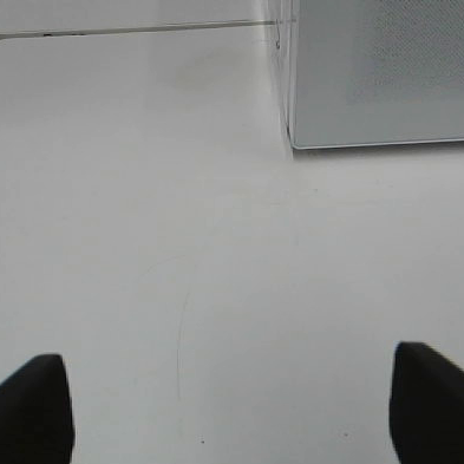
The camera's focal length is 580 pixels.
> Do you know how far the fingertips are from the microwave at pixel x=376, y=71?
397 mm.
